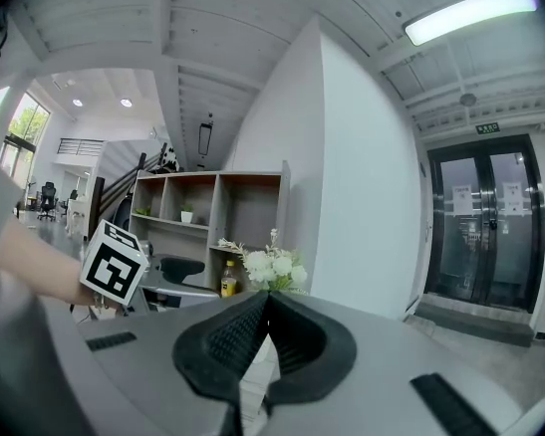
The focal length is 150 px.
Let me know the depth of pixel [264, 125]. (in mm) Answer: 1205 mm
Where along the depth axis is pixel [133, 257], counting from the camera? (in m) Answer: 0.131 m
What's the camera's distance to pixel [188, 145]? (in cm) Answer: 331.3 cm
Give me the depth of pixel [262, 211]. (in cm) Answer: 63.6 cm
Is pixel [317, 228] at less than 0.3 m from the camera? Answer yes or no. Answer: No
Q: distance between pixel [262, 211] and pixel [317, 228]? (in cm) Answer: 24.4 cm
